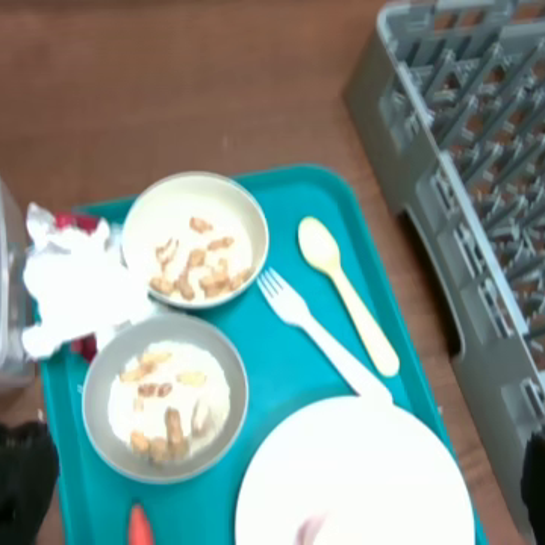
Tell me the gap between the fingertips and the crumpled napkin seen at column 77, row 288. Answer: 31.8cm
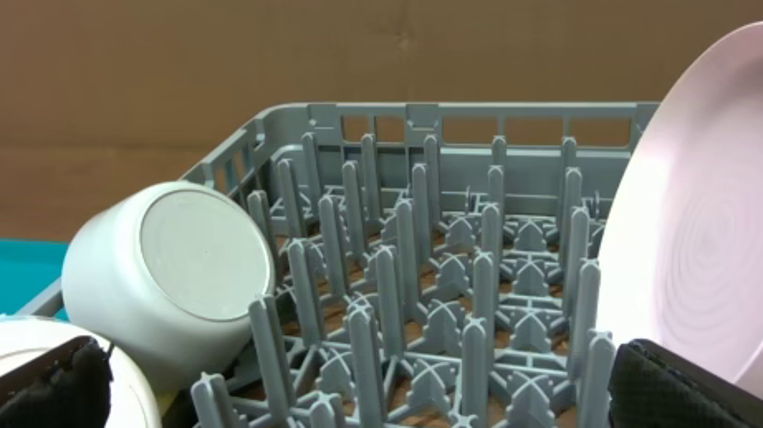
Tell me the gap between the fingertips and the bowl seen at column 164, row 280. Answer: 19.6cm
